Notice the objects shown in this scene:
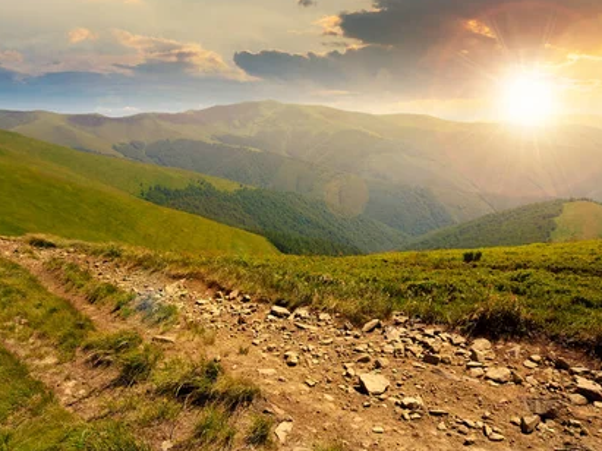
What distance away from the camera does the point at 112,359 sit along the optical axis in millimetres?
9286

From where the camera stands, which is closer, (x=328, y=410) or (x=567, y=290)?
(x=328, y=410)

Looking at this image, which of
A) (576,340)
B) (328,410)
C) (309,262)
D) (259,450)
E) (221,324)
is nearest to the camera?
(259,450)

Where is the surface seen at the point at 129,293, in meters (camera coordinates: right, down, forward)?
(-7.02, 2.78, 14.07)

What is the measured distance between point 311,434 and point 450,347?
16.0 feet

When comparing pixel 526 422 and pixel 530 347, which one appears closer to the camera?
pixel 526 422

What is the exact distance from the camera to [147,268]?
58.9 ft

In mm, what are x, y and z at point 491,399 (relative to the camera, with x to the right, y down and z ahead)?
(3773, 3506, 8117)

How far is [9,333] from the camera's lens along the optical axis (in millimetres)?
11313

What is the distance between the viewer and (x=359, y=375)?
8.86m

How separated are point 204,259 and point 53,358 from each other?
976 cm

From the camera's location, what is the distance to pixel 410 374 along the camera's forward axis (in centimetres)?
896

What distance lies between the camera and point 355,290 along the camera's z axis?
47.4ft

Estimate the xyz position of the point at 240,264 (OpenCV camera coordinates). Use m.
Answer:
(-3.40, 2.11, 19.50)

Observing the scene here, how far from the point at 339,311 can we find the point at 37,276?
17365mm

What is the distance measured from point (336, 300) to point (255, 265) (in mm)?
7649

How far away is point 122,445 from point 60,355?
556 centimetres

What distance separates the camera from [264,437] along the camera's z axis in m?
6.72

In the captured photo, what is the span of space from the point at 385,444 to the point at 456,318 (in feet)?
18.2

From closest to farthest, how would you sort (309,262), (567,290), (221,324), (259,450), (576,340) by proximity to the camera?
1. (259,450)
2. (576,340)
3. (221,324)
4. (567,290)
5. (309,262)

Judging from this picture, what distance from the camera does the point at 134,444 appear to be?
20.1 ft

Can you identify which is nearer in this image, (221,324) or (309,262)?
(221,324)

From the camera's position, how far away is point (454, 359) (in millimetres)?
9564
